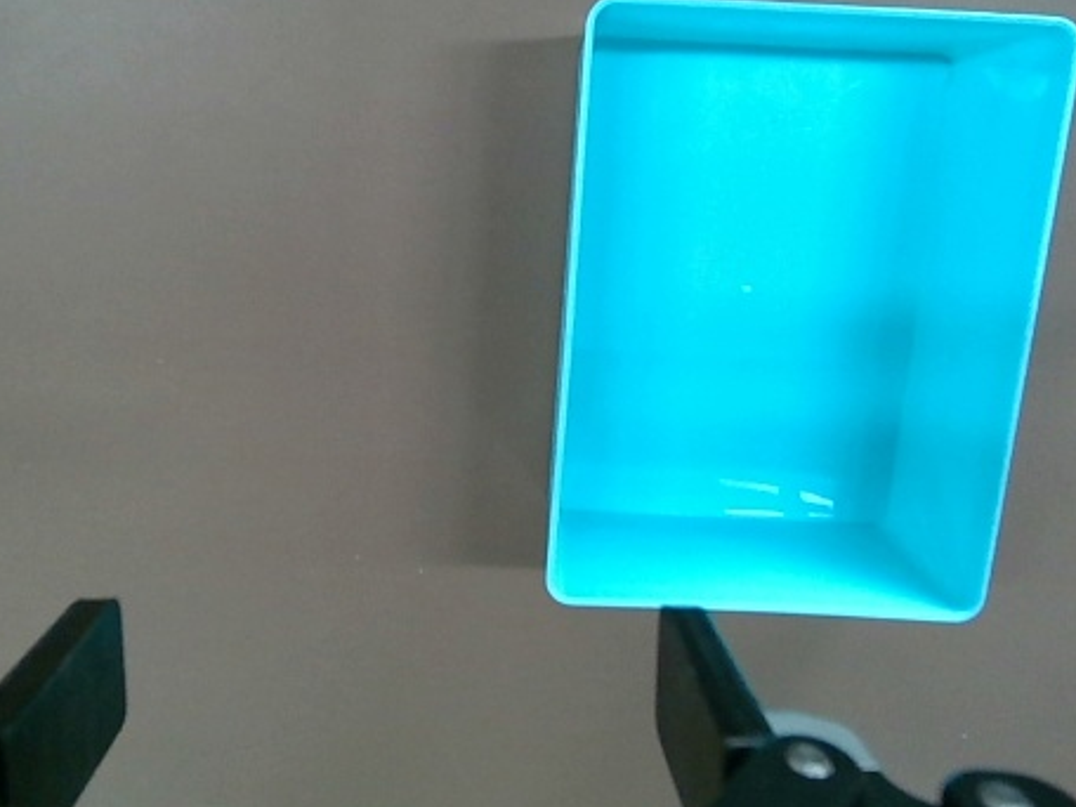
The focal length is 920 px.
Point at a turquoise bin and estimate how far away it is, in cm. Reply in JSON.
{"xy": [812, 213], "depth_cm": 55.5}
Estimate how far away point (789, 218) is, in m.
0.556
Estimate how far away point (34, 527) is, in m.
0.603
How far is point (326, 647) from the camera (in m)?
0.616
